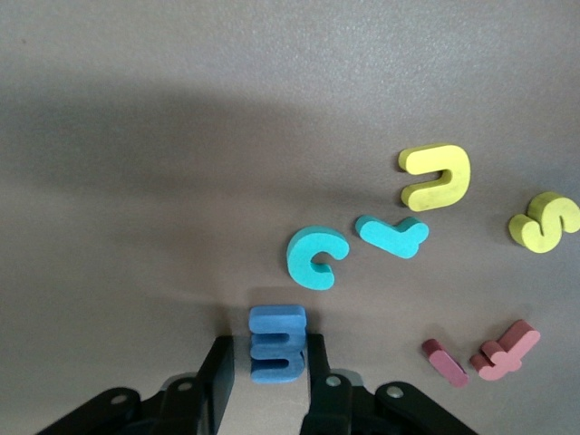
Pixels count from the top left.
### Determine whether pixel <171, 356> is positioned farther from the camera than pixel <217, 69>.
Yes

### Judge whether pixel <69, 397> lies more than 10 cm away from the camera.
Yes

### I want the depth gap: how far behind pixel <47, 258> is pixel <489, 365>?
3.1 cm

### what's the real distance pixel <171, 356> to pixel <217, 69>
12.0 cm

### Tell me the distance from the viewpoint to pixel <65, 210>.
12.7 cm

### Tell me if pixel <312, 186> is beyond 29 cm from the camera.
No

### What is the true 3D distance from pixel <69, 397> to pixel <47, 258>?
7.0 cm

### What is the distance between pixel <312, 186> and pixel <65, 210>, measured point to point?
9.1 cm

